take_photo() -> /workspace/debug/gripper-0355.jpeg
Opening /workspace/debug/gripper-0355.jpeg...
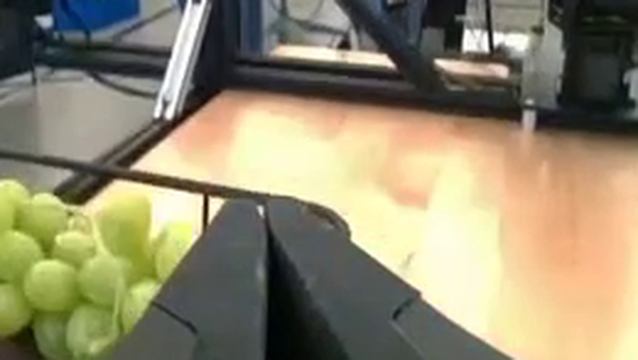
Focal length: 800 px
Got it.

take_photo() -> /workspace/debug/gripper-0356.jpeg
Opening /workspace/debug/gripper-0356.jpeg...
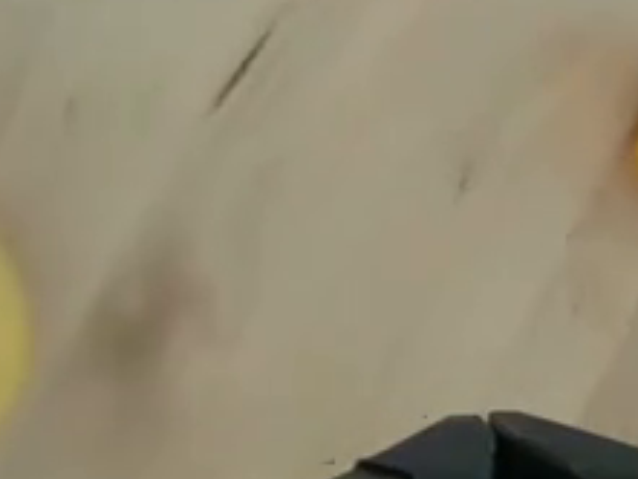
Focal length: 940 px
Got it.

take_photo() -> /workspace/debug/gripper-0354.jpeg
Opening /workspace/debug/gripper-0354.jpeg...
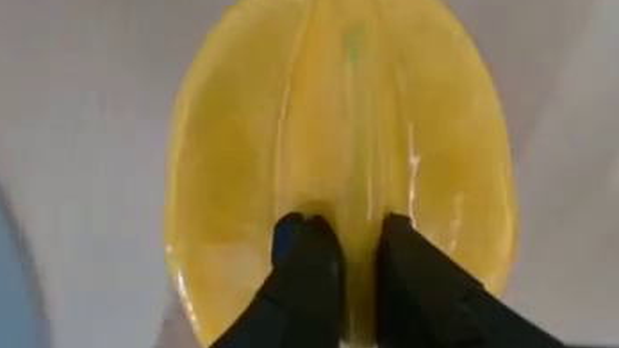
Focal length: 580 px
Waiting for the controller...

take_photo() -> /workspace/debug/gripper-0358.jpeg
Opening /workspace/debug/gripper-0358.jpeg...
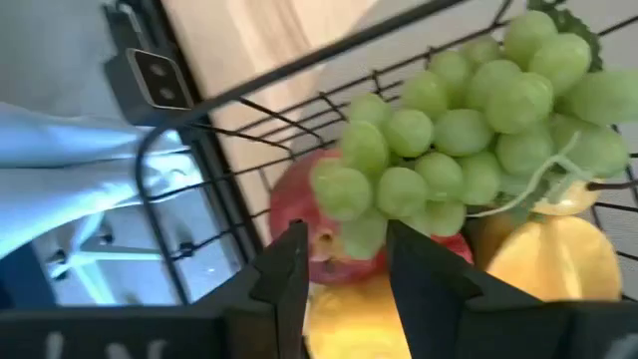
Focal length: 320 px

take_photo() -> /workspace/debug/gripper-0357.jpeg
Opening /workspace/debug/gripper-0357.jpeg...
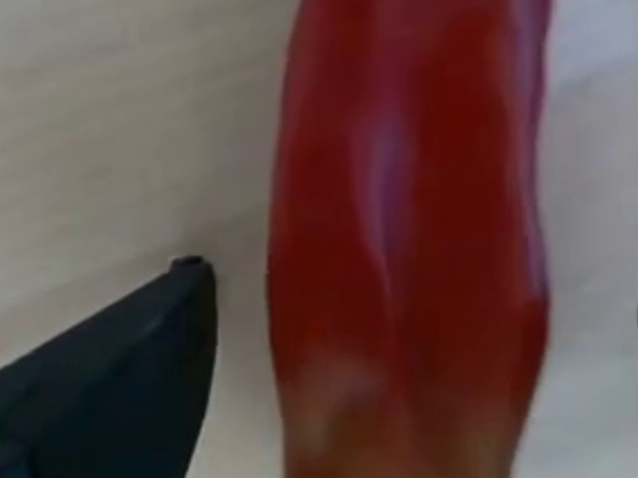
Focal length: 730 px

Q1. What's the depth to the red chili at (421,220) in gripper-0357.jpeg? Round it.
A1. The camera is 9 centimetres from the red chili at (421,220) in gripper-0357.jpeg.

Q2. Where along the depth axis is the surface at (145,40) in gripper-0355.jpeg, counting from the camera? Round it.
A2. Somewhere near 89 centimetres.

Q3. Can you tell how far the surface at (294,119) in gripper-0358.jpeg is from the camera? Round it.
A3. That's 24 centimetres.

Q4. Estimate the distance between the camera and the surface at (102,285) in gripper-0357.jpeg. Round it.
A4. The camera is 11 centimetres from the surface at (102,285) in gripper-0357.jpeg.

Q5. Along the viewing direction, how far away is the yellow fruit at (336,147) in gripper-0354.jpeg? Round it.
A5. 10 centimetres from the camera.

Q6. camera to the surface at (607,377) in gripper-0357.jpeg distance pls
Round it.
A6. It's roughly 12 centimetres from the lens.

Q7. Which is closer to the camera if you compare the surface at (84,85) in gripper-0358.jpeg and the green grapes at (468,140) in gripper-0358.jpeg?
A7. The green grapes at (468,140) in gripper-0358.jpeg is closer to the camera.

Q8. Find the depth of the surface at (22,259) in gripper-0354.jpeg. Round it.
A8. Somewhere near 20 centimetres.

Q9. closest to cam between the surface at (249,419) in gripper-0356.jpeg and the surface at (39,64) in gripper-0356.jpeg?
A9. The surface at (39,64) in gripper-0356.jpeg is closer.

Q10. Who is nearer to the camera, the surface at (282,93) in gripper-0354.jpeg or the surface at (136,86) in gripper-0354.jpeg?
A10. The surface at (282,93) in gripper-0354.jpeg is closest.

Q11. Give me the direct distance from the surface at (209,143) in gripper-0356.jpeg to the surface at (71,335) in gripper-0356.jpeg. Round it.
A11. I'd say 7 centimetres.

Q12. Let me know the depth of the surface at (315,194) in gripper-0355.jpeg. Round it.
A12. Approximately 59 centimetres.

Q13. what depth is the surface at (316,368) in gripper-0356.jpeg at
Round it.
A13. 33 centimetres.

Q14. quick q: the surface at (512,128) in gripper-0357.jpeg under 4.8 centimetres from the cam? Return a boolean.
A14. false

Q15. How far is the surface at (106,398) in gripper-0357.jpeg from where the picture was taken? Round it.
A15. 7 centimetres or so.

